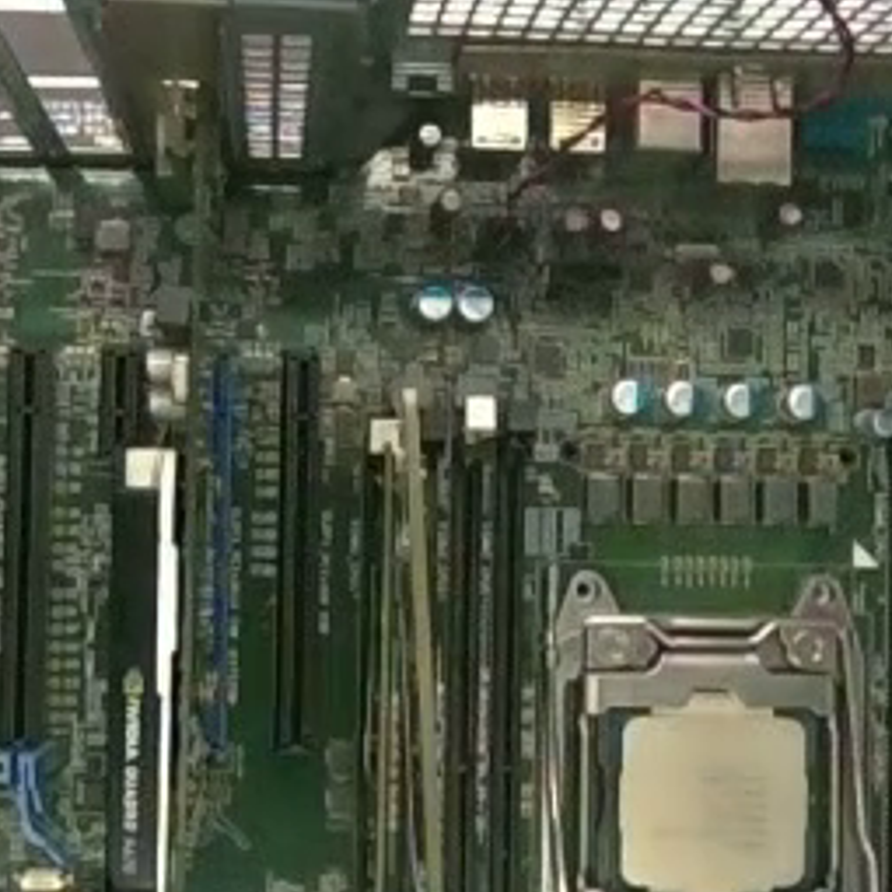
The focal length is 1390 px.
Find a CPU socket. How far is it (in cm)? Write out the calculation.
Location: (708, 844)
Opposite edges: (543, 795), (865, 795)
Apparent size = 865 − 543 = 322 px
Real size ≈ 7.6 cm
Distance from the camera = focal length × real size ÷ apparent size = 1390 × 7.6 ÷ 322 = 32.8 cm
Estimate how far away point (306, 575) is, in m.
0.319
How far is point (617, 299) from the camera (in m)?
0.327
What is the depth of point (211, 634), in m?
0.301
